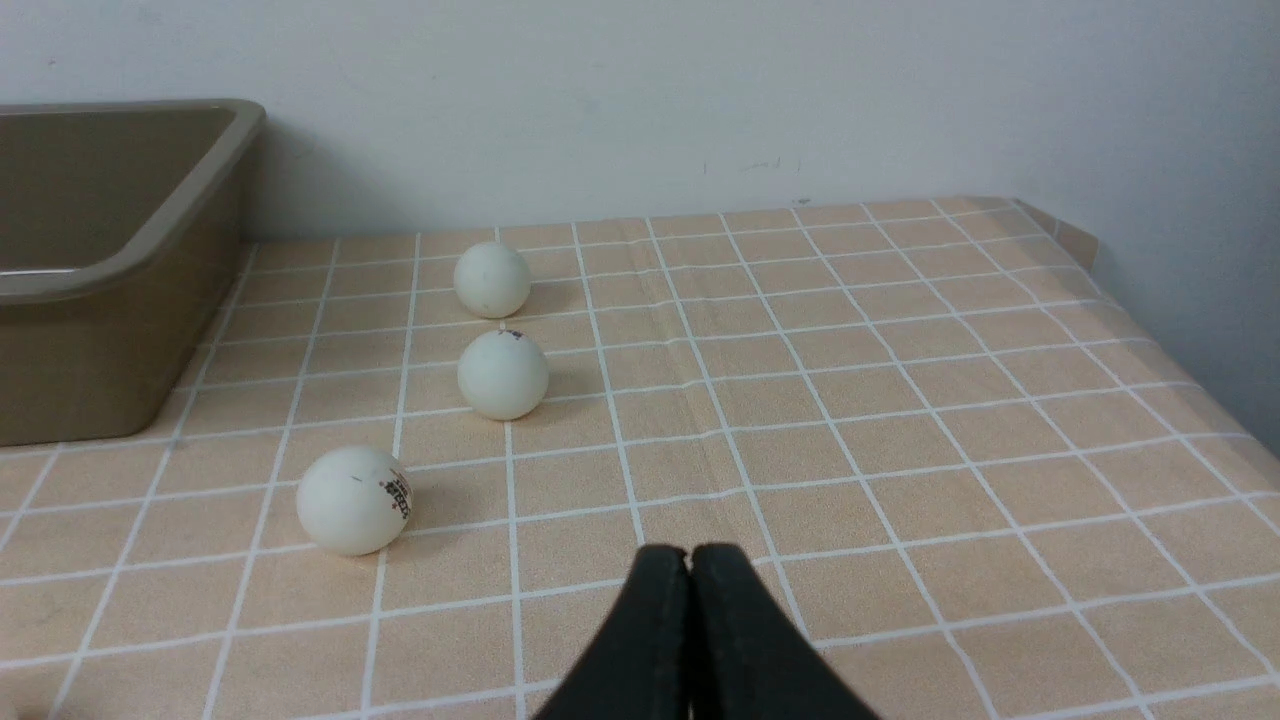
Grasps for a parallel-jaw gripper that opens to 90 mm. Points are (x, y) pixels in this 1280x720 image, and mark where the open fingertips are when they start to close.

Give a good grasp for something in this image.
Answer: [[427, 326], [561, 278]]

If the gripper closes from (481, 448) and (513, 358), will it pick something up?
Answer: Yes

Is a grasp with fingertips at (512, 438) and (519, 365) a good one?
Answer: Yes

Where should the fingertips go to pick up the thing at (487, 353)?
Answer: [[437, 402], [573, 398]]

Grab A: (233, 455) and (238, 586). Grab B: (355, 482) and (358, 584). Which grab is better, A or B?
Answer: B

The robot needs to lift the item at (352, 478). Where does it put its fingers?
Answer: [[286, 537], [420, 489]]

